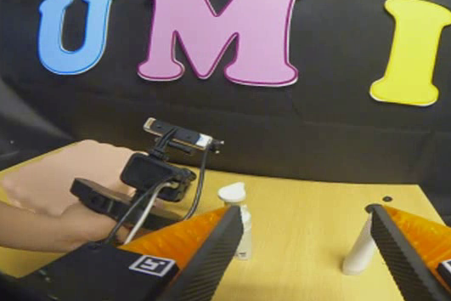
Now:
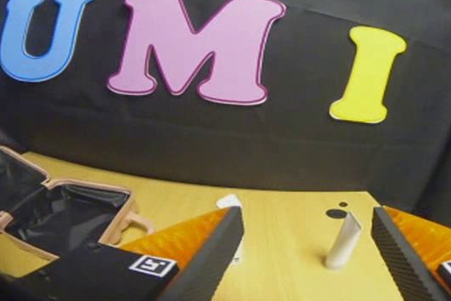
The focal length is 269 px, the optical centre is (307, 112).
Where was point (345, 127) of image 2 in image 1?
[390, 110]
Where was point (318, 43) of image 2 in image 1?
[350, 17]
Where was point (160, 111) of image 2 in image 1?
[191, 97]
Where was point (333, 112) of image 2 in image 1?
[374, 93]
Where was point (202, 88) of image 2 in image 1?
[229, 71]
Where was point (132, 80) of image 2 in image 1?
[161, 66]
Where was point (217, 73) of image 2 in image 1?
[242, 54]
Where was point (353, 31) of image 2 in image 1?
[389, 2]
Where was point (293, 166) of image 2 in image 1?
[333, 154]
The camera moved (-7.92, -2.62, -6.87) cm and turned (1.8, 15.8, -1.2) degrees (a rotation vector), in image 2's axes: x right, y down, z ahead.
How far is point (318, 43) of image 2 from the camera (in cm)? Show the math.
Match in image 1: (350, 17)
Lens distortion: too large to triangulate
Depth by eye ~ 61.6 cm
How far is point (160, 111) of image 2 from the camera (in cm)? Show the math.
Match in image 1: (191, 97)
Lens distortion: too large to triangulate
Depth by eye ~ 55.2 cm
